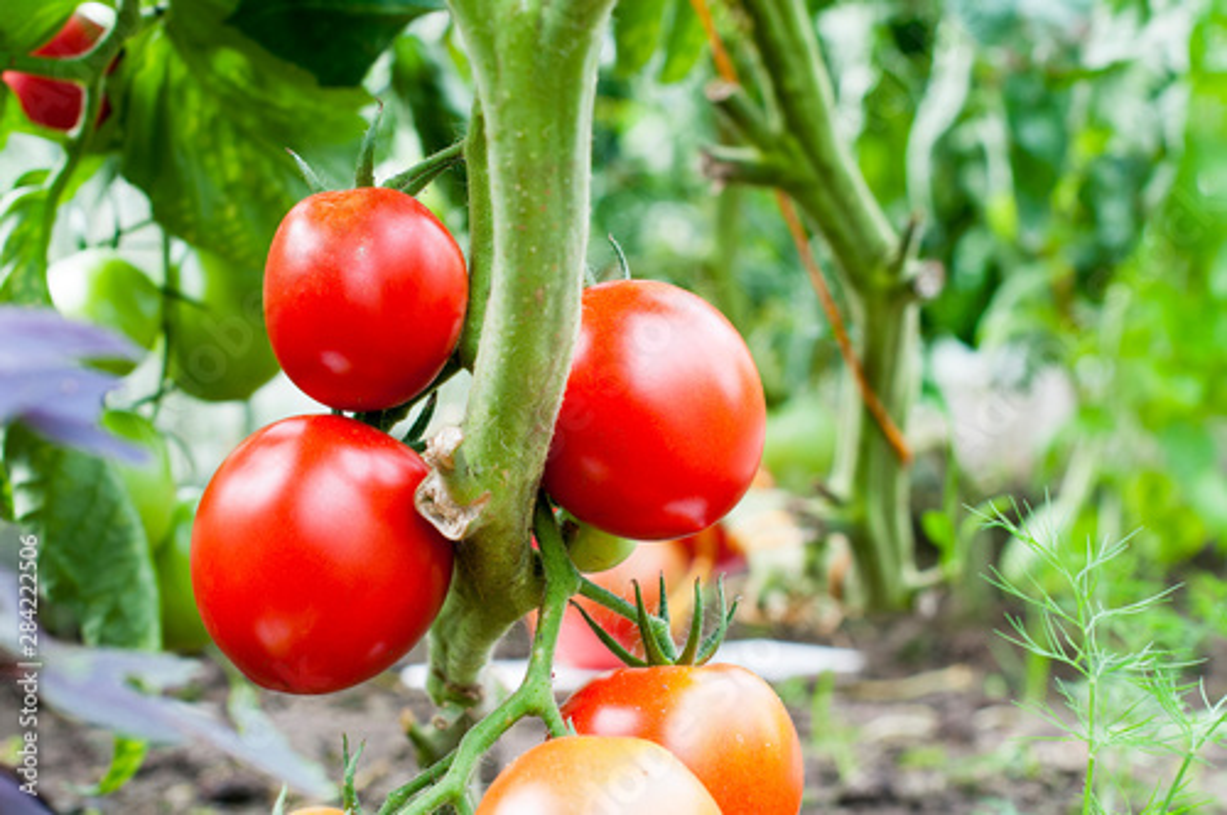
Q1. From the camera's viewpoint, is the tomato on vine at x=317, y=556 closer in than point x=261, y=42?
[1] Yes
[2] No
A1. 1

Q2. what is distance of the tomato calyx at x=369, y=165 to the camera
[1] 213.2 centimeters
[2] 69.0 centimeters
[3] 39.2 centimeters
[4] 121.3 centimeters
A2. 3

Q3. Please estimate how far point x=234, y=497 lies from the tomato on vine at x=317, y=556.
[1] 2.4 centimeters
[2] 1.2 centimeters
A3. 1

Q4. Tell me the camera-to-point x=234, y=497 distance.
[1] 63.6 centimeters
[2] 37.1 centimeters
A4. 2

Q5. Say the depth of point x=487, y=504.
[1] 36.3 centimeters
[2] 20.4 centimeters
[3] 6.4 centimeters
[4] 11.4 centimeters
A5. 1

